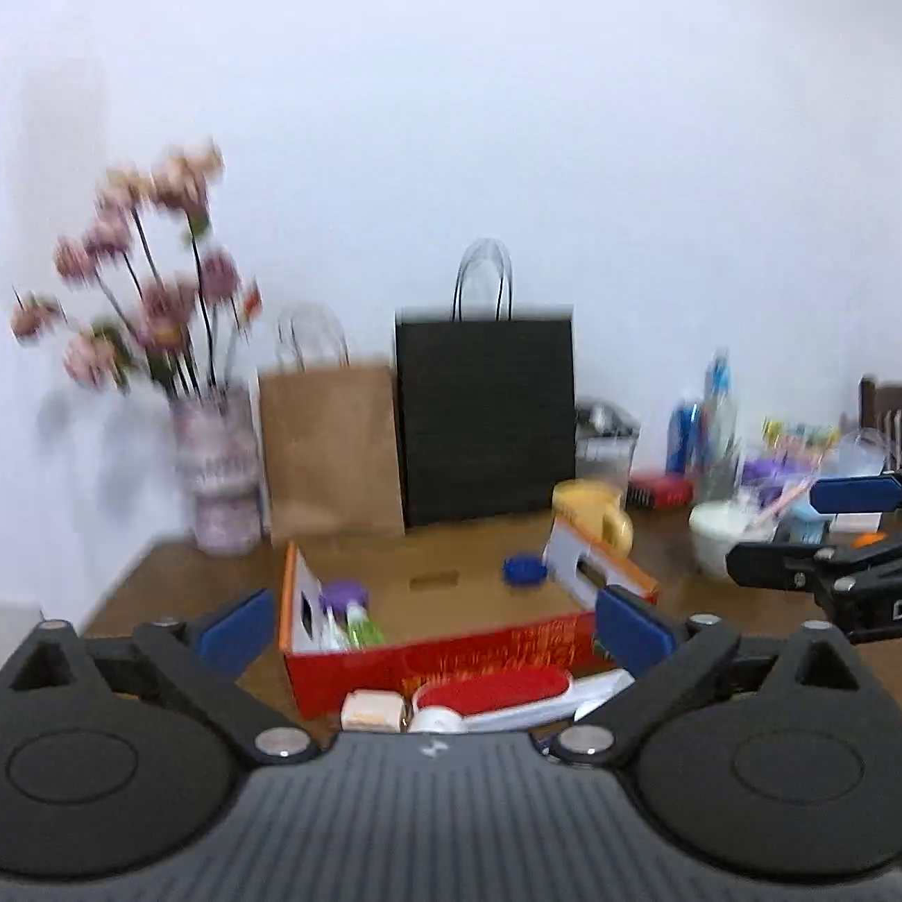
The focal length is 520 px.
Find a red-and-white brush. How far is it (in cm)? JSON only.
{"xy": [495, 694], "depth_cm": 36.7}
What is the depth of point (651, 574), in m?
0.600
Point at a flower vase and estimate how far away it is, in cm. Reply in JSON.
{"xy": [221, 472], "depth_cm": 68.2}
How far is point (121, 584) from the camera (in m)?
0.609
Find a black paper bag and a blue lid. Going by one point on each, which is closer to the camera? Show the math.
Black paper bag: pixel (485, 417), depth ≈ 72.7 cm
Blue lid: pixel (524, 571), depth ≈ 59.8 cm
Comparison: 59.8 < 72.7
Answer: blue lid
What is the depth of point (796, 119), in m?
0.772
